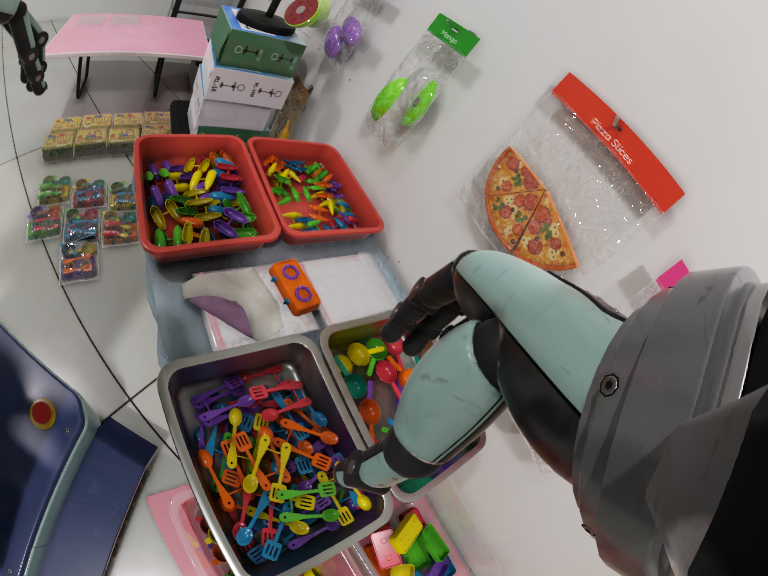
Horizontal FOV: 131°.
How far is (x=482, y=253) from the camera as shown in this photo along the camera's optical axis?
123 mm

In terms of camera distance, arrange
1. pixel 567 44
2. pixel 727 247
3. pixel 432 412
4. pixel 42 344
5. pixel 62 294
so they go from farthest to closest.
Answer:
pixel 62 294, pixel 42 344, pixel 567 44, pixel 727 247, pixel 432 412

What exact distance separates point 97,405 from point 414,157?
819mm

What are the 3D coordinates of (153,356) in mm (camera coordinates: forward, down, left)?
(590, 146, 492)

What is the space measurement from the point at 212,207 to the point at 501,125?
0.514m

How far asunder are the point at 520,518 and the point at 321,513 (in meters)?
0.454

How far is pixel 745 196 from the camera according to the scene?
238mm

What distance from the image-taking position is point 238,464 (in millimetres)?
345

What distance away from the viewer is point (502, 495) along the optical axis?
58.1 cm

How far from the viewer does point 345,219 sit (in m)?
0.696

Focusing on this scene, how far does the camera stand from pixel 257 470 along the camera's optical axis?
0.331 metres

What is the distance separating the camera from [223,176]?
54.9cm

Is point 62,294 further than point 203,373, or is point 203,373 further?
point 62,294

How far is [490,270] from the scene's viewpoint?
105mm

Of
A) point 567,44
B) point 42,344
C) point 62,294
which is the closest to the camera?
point 567,44

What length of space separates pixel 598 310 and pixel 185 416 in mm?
435

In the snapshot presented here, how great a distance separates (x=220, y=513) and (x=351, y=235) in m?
0.535

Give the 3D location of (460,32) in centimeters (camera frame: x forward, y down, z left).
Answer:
(46.3, -45.2, -13.5)

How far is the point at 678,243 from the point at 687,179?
8.9cm

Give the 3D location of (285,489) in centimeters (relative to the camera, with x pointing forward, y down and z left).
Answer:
(33.1, 23.5, 11.5)

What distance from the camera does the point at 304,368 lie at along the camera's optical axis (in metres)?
0.456
